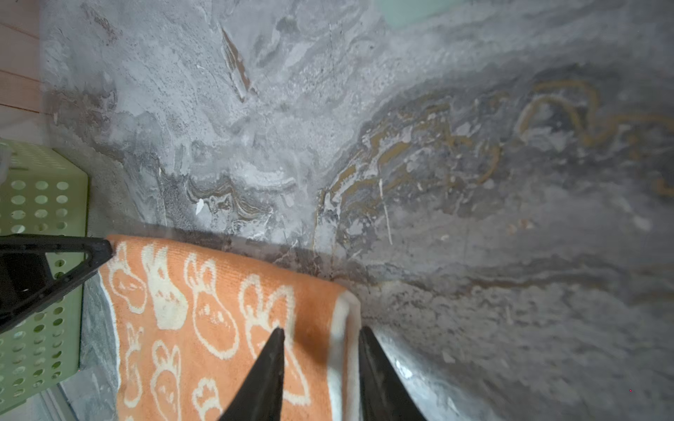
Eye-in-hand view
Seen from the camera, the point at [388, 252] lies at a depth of 0.102 metres.
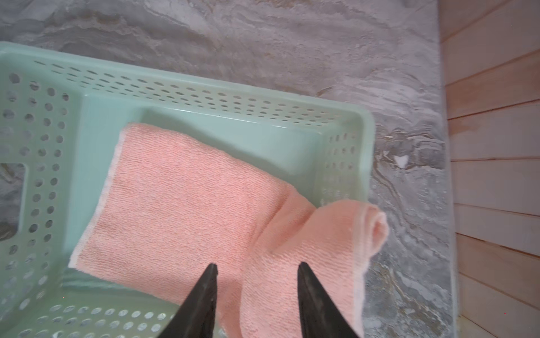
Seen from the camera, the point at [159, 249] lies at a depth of 0.235 metres.
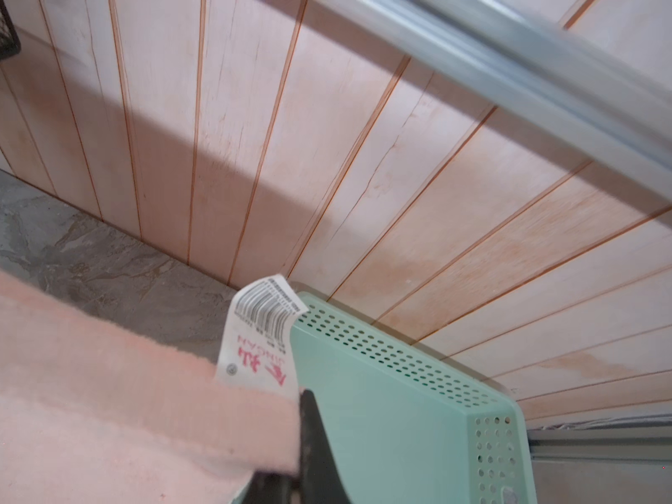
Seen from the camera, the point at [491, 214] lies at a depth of 0.258 metres.
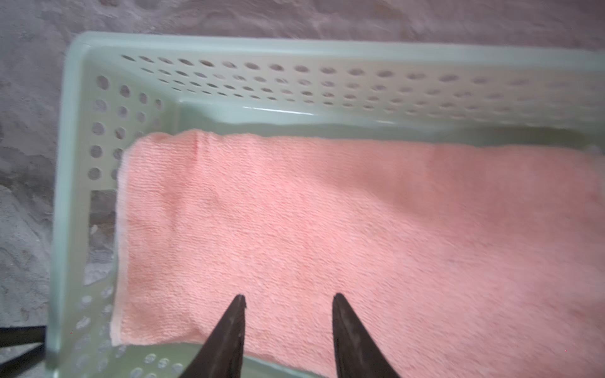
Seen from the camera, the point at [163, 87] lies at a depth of 0.181 metres.
